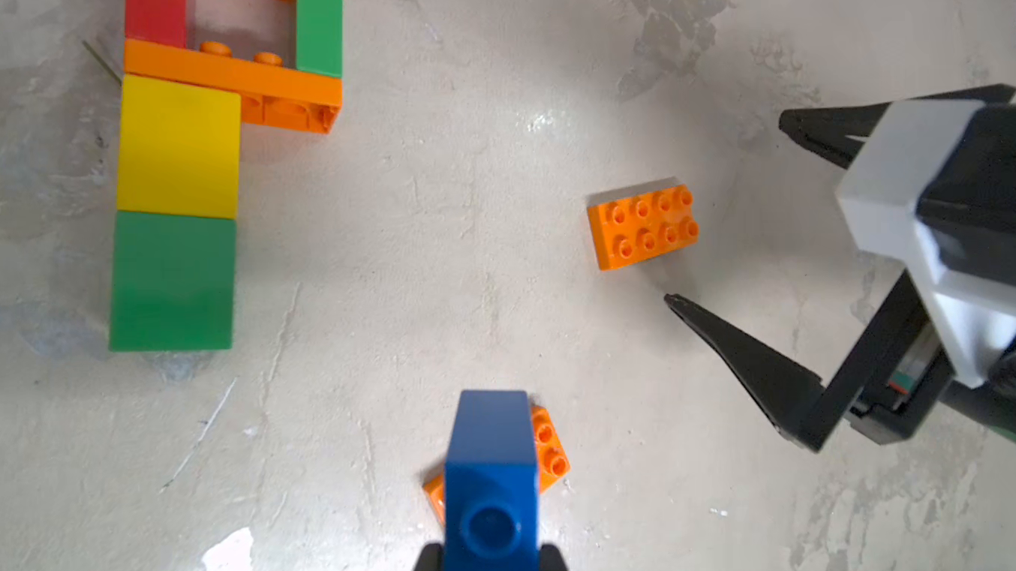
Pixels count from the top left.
**Question:** If this photo were converted to a disparity image with closer points shown lighter, which would be darker, the eight-stud orange brick near (641, 228) or the yellow brick near (179, 146)?
**Answer:** The eight-stud orange brick

**Question:** If I exchange the positions of the eight-stud orange brick near (641, 228) and the yellow brick near (179, 146), which way does the yellow brick near (179, 146) travel in this photo, left or right?
**Answer:** Right

**Question:** Pulling a blind down over this picture from the top, which disappears first: the green brick near (172, 281) or the yellow brick near (179, 146)?
**Answer:** The yellow brick

**Question:** Which sideways nudge to the eight-stud orange brick near (641, 228) is the risky one with the green brick near (172, 281) nearby, right or left from the camera's view?
**Answer:** Left

**Question:** Would it be correct to say the yellow brick near (179, 146) sits farther from the lens than the eight-stud orange brick near (641, 228)?
**Answer:** No

